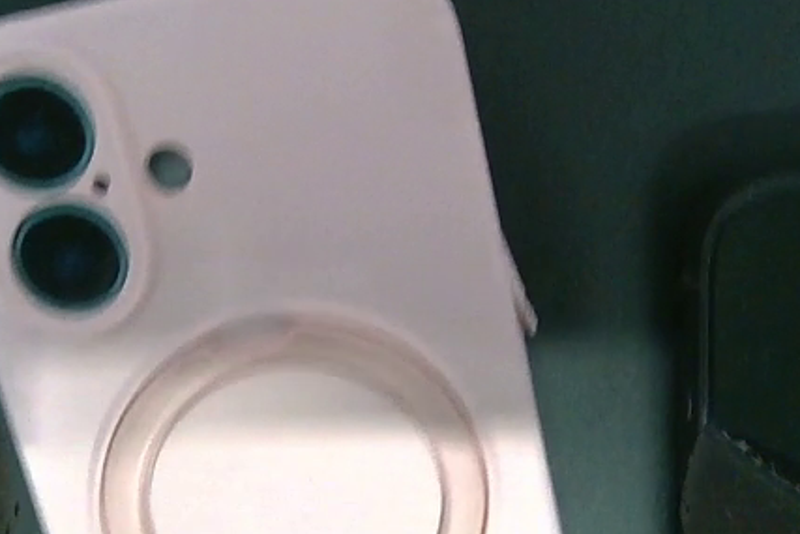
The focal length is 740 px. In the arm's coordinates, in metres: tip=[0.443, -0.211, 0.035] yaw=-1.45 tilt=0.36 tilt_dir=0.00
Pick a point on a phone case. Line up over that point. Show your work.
Phone case: pixel (281, 445)
Going straight down, the gripper lands at: (346, 433)
Gap right in the picture ~ -0.010 m
Gap up in the picture ~ -0.002 m
Picture right, in the arm's axes = (cos(yaw), sin(yaw)) = (cos(-1.45), sin(-1.45)) = (0.121, -0.993)
Picture up, in the arm's axes = (-sin(yaw), cos(yaw)) = (0.993, 0.121)
Move = gap right * picture right + gap up * picture up = -0.010 * (0.121, -0.993) + (-0.002) * (0.993, 0.121) = (-0.003, 0.010) m
Goal = tip + move = (0.443, -0.211) + (-0.003, 0.010) = (0.440, -0.201) m
Distance to move = sqrt((-0.003)**2 + 0.010**2) = 0.010 m
Lined up already (within 0.02 m)? 0.010 < 0.02, so yes
